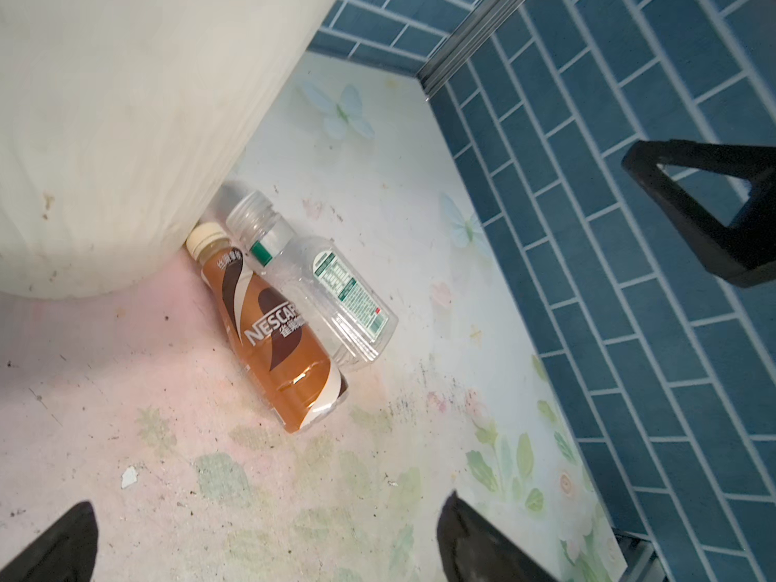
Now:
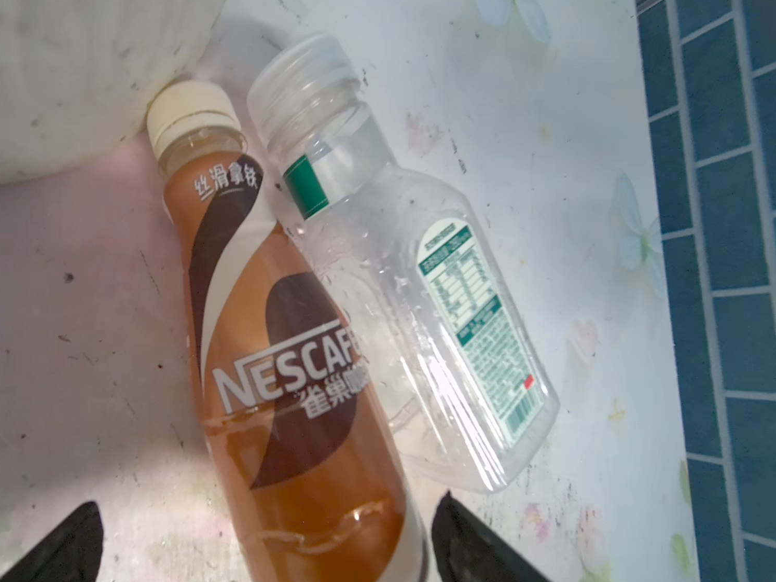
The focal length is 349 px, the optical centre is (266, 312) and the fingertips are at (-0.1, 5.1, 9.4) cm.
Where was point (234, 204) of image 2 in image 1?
[235, 267]
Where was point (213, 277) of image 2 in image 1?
[234, 297]
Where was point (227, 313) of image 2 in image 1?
[244, 309]
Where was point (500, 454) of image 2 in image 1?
[371, 343]
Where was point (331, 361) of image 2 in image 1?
[287, 316]
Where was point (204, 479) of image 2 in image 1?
[246, 399]
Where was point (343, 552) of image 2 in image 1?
[309, 378]
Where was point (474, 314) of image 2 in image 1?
[344, 287]
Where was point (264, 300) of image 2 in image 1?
[256, 300]
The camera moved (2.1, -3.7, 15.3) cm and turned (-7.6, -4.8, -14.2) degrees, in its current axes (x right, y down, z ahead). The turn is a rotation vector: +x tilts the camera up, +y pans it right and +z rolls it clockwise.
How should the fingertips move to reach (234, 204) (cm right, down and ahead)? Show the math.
In image 1: (235, 267)
Lens distortion: small
Without the rotation = (235, 267) rotated by (7.6, 4.8, 14.2) degrees = (282, 217)
Shift in x = 282 - 234 = 48 px
Pixels from centre = 282 - 266 = 16 px
Depth = (focal length × move right - pixels from centre × move ahead) / shift = (349 × 2.1 - 16 × 15.3) / 48 = (732.9 - 244.8) / 48 = 488.1 / 48 = 10.2 cm
Right of the camera ≈ -0.9 cm
Down from the camera ≈ -2.9 cm
From the fingertips = (right, down, depth) - fingertips = (-0.9, -2.9, 10.2) - (-0.1, 5.1, 9.4) = (-0.8, -8.0, 0.8) cm
Between the fingers? no
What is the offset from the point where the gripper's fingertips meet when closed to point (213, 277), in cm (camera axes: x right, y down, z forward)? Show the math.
In image 1: (234, 297)
Lens distortion: small
Without the rotation = (234, 297) rotated by (7.6, 4.8, 14.2) degrees = (273, 247)
Shift in x = 273 - 213 = 60 px
Pixels from centre = 273 - 266 = 7 px
Depth = (focal length × move right - pixels from centre × move ahead) / shift = (349 × 2.1 - 7 × 15.3) / 60 = (732.9 - 107.1) / 60 = 625.8 / 60 = 10.4 cm
Right of the camera = (x - centre x) × depth / focal length = (213 - 266) × 10.4 / 349 = -1.6 cm
Down from the camera = (y - centre y) × depth / focal length = (277 - 312) × 10.4 / 349 = -1.0 cm
From the fingertips = (right, down, depth) - fingertips = (-1.6, -1.0, 10.4) - (-0.1, 5.1, 9.4) = (-1.5, -6.1, 1.0) cm
Between the fingers? no
